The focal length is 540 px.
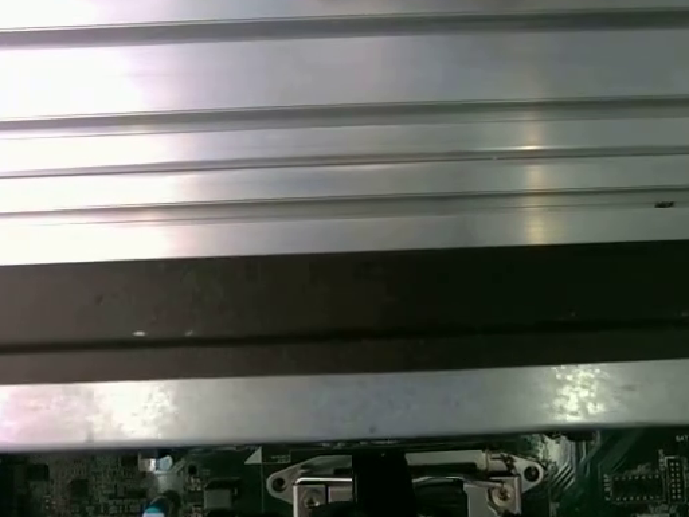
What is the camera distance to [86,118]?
231mm

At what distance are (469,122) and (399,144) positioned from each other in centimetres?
3.2

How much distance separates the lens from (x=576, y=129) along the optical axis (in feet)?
0.759

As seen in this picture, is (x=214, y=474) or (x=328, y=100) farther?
(x=328, y=100)

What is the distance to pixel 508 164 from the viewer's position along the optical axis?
235 mm

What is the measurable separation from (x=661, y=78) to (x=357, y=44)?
5.22 inches

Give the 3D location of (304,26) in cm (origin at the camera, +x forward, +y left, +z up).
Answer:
(23.3, 1.7, 10.1)

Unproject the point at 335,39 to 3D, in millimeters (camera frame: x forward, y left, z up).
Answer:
(232, 4, 95)

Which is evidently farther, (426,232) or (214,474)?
(426,232)

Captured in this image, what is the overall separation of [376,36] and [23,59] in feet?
0.504

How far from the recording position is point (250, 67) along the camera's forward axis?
23.2 centimetres

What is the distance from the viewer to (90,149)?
0.233 m

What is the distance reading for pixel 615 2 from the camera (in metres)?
0.231

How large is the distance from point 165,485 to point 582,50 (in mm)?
246

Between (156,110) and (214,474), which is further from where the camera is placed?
(156,110)

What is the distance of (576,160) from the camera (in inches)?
9.25

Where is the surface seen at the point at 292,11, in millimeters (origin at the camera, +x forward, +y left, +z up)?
(233, 23, 107)

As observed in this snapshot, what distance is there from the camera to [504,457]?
0.195 m

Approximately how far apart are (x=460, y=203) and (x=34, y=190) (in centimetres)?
18.8

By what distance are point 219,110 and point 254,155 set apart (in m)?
0.024

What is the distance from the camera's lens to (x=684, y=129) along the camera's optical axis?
0.758ft
